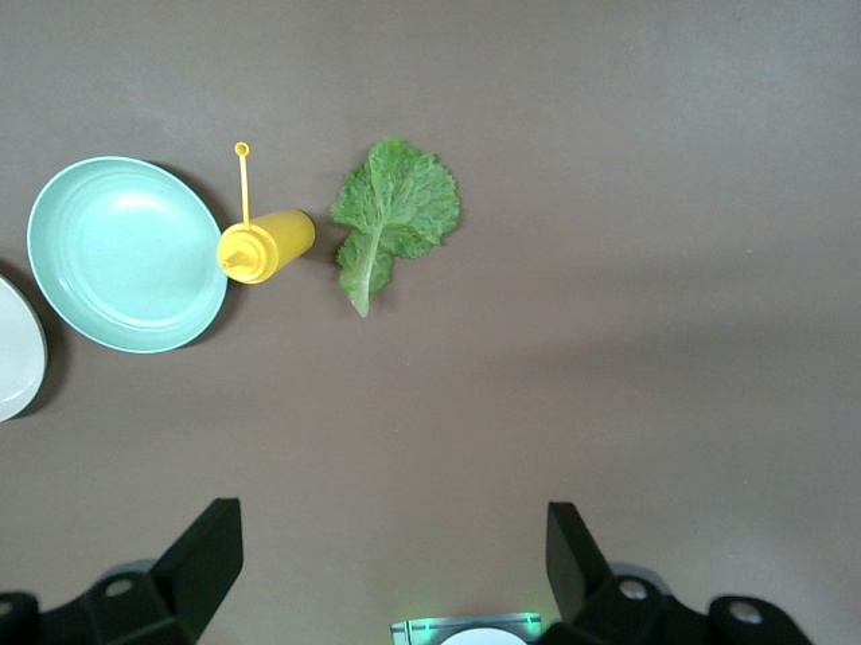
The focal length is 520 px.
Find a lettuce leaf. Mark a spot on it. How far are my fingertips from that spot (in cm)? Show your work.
Where the fingertips would meet: at (399, 514), depth ≈ 16.4 cm
Lettuce leaf: at (398, 202), depth ≈ 51.0 cm
Ahead = object depth − fingertip depth = 51.0 − 16.4 = 34.6 cm
Right of the fingertips ≈ -2.4 cm
Down from the fingertips ≈ -18.0 cm
Straight-line distance = √(ahead² + right² + down²) = √(34.6² + (-2.4)² + (-18.0)²) = 39.1 cm
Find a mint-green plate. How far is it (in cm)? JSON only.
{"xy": [121, 235], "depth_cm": 53.1}
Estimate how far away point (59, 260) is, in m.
0.531
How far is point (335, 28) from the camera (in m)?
0.482
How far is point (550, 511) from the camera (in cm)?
14.2
